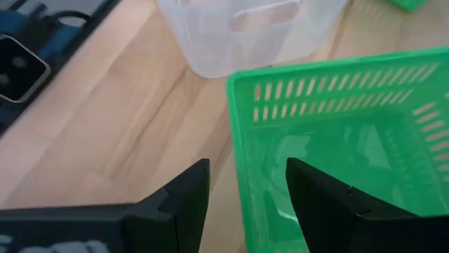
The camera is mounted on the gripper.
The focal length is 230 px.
how far ahead along the gripper direction is the green basket seen at (349, 114)
Report lengths in cm. Just the number.
Answer: 7.1
Need the left-right offset of the green basket seen at (349, 114) wrt the fingertips. Report lengths in cm. Just the number. Positive means left.
Answer: -8.5
From the gripper's perspective, how far above or below its aim is the green basket seen at (349, 114) (cm)? Just the number. Use signs: + is up.
Answer: 0.4
